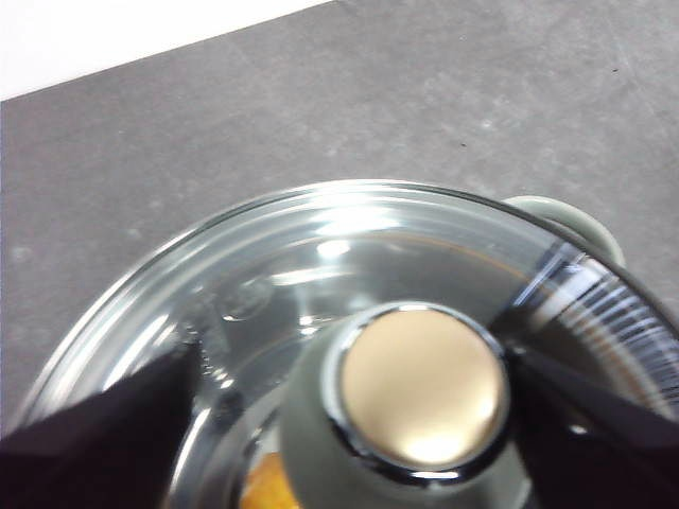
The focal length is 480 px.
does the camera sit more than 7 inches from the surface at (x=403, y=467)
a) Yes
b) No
b
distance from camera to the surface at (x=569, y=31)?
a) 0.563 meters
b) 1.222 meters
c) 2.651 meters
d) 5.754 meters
a
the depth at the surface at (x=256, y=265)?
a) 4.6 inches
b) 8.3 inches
b
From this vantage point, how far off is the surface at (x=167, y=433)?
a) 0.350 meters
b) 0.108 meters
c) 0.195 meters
b
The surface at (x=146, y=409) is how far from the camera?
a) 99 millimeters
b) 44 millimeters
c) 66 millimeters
a
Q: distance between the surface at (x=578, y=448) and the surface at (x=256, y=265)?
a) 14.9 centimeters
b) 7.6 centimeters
a
